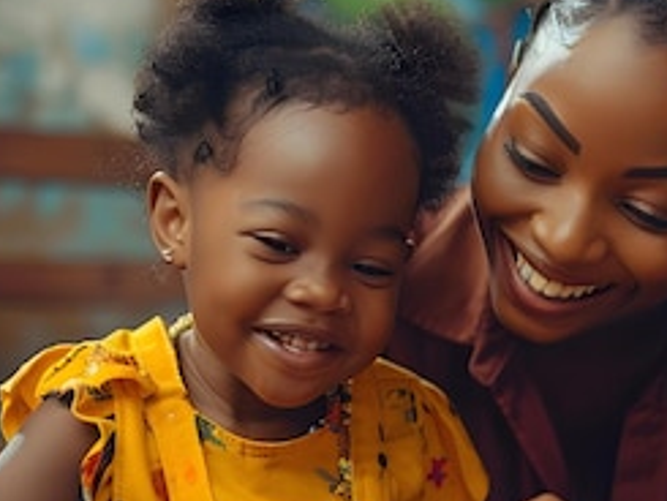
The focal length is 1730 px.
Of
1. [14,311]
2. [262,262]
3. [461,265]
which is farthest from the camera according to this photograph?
[14,311]

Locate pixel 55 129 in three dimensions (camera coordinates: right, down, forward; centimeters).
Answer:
(-56, -24, 355)

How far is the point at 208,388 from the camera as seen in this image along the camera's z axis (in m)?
1.29

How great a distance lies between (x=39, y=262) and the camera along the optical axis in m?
3.28

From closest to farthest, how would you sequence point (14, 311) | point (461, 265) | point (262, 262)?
point (262, 262)
point (461, 265)
point (14, 311)

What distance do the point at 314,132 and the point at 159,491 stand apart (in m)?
0.28

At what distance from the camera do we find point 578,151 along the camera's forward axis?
4.23 feet

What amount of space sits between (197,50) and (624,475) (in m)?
0.52

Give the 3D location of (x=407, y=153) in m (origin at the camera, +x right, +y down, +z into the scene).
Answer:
(0.05, -0.07, 1.26)

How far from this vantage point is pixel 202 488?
1224 mm

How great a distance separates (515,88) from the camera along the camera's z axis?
1.38 meters

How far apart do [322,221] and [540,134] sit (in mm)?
206

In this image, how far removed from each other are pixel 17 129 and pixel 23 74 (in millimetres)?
211

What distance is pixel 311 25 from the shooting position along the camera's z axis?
1336 millimetres

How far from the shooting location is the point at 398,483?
1305 mm

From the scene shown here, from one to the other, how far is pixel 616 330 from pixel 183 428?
447 millimetres

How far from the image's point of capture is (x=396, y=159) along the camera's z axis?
1248 millimetres

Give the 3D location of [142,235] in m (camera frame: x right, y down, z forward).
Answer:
(-0.39, -0.03, 3.57)

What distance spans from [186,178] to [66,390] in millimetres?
204

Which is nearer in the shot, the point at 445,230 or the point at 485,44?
the point at 445,230

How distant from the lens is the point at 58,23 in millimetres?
3576

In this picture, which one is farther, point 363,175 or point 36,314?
point 36,314
